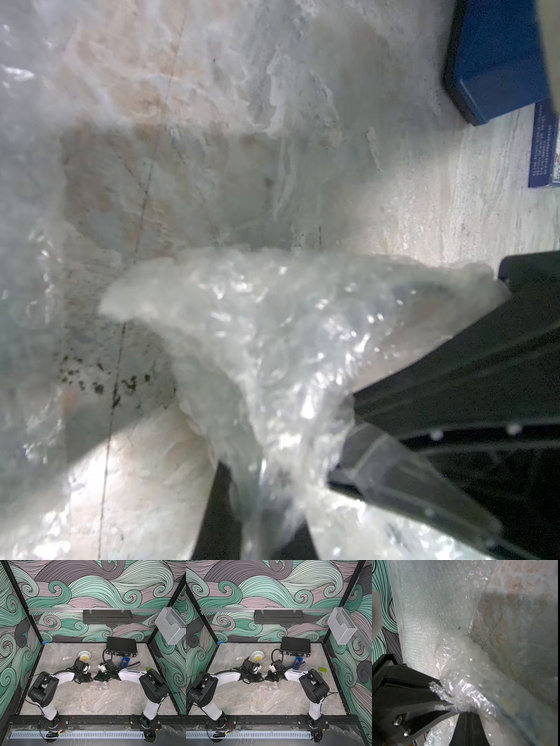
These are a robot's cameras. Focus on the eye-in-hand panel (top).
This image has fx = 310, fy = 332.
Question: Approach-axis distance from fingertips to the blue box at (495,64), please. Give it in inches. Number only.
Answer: 6.6

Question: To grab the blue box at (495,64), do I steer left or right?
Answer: right

